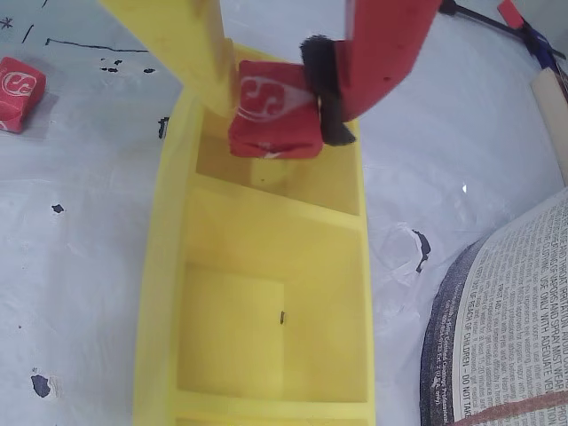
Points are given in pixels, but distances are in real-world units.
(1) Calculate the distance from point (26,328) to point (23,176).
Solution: 0.096m or so.
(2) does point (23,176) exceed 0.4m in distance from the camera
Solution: No
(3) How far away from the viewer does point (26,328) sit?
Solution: Somewhere near 0.124m.
